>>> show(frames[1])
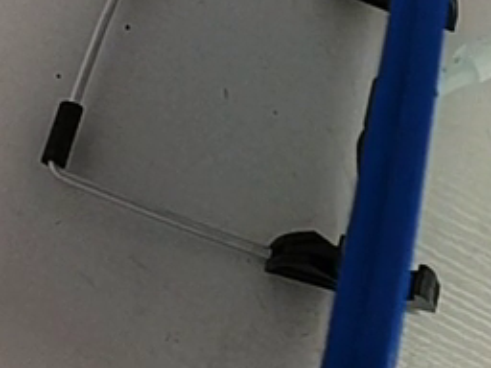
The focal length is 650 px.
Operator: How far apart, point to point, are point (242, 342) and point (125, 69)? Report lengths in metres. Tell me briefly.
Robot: 0.132 meters
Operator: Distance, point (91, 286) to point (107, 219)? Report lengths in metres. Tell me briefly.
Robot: approx 0.029 meters
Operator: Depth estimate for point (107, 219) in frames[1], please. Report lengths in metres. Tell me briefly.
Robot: I'd say 0.269 meters.
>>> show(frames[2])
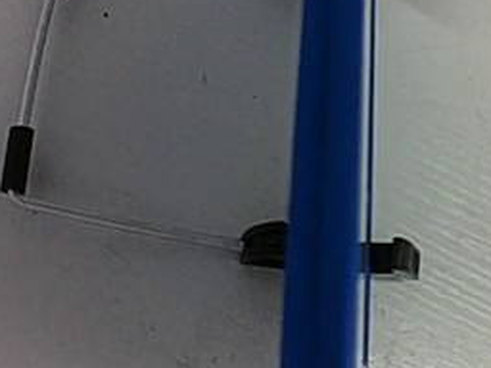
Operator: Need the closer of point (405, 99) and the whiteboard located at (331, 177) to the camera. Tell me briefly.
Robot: The whiteboard located at (331, 177) is nearer.
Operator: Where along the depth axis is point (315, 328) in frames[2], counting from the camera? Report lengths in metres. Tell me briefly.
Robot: Its depth is about 0.054 meters.
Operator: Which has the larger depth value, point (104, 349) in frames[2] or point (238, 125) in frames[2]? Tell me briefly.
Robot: Point (238, 125) in frames[2], I'd say.
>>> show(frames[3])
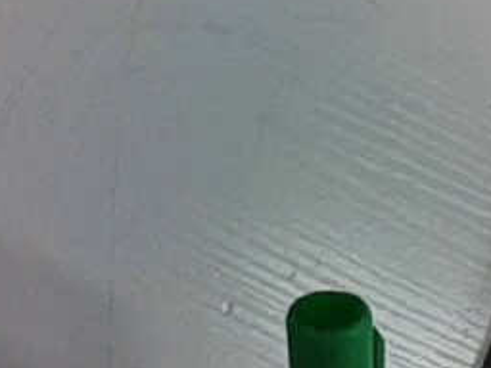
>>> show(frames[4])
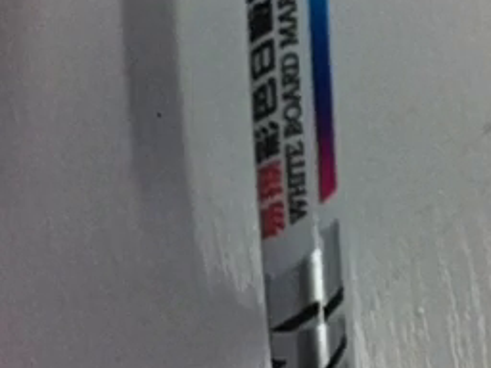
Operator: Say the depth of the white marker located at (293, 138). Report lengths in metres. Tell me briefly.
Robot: Maybe 0.065 meters.
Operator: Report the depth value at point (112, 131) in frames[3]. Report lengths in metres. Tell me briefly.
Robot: 0.210 meters from the camera.
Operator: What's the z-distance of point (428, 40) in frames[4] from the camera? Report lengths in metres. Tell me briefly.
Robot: Roughly 0.134 meters from the viewpoint.
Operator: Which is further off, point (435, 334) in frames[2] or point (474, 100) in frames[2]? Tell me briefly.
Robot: Point (474, 100) in frames[2].
